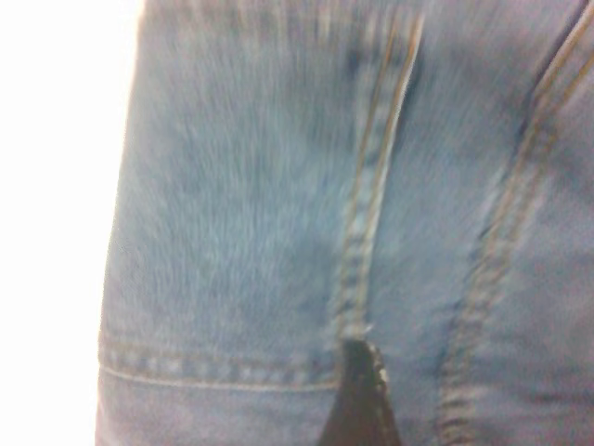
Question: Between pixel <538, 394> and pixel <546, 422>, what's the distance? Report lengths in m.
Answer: 0.009

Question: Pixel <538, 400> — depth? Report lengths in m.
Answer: 0.097

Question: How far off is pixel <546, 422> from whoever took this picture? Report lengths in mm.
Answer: 90

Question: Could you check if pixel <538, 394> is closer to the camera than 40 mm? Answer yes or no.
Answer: No.

